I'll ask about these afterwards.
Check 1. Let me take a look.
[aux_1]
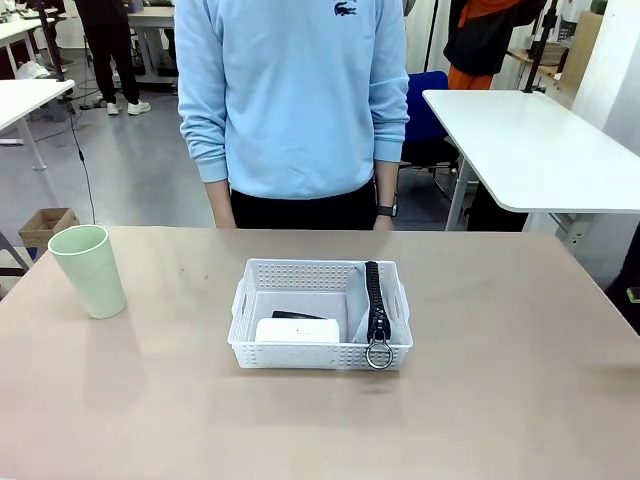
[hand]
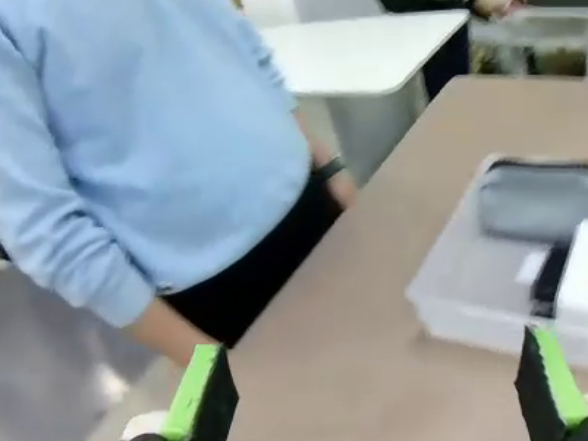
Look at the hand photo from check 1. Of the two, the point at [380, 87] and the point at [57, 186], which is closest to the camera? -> Pretty sure it's the point at [57, 186].
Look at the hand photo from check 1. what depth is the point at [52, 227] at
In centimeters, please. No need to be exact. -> 51 cm from the camera.
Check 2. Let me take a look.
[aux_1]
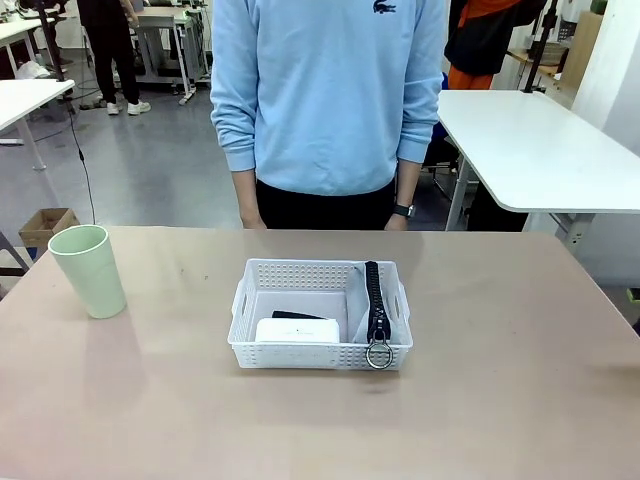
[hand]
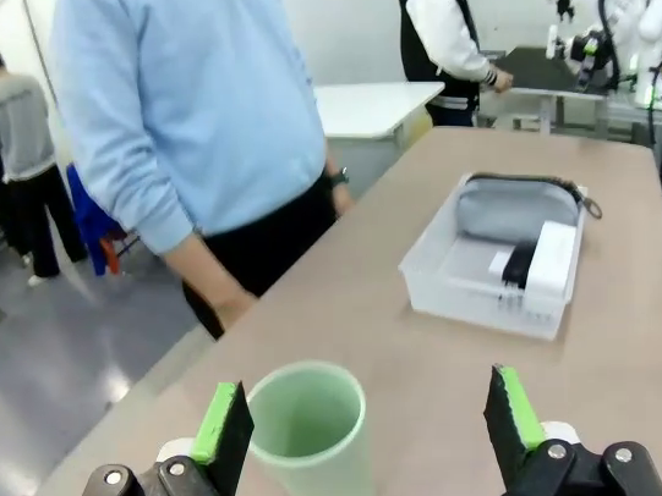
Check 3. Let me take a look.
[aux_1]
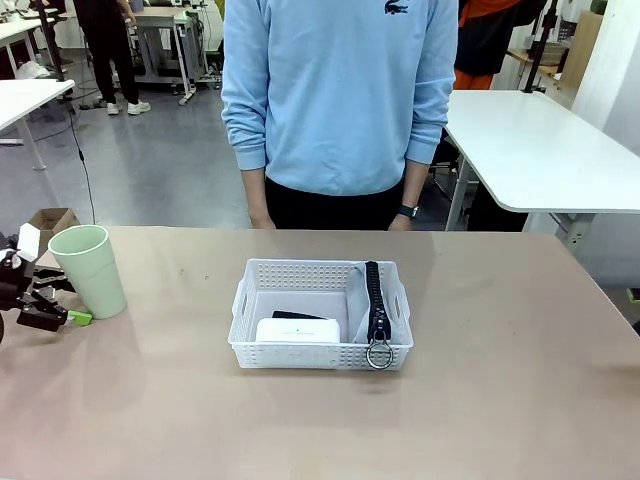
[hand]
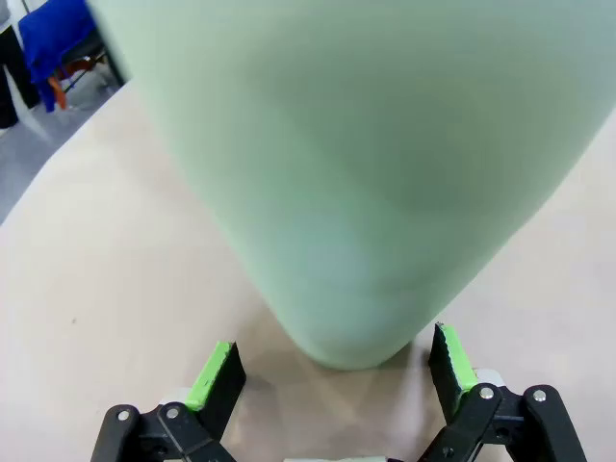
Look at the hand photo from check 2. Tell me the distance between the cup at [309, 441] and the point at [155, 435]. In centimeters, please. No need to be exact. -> I get 23 cm.
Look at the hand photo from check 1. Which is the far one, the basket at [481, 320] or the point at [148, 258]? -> The point at [148, 258], by depth.
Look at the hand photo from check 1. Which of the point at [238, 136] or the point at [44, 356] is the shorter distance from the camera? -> The point at [238, 136].
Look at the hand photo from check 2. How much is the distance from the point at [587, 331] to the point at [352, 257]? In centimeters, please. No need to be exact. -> About 38 cm, straight-line.
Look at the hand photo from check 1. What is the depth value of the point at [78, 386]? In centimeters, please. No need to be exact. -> Estimated at 199 cm.
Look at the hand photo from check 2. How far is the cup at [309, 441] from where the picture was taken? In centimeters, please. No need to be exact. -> The cup at [309, 441] sits about 36 cm away.
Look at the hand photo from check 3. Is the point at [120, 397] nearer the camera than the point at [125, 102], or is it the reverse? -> The point at [120, 397] is closer.
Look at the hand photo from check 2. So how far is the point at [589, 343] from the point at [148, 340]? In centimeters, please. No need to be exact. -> It's about 199 cm.
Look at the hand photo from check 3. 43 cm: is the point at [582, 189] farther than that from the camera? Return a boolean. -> False
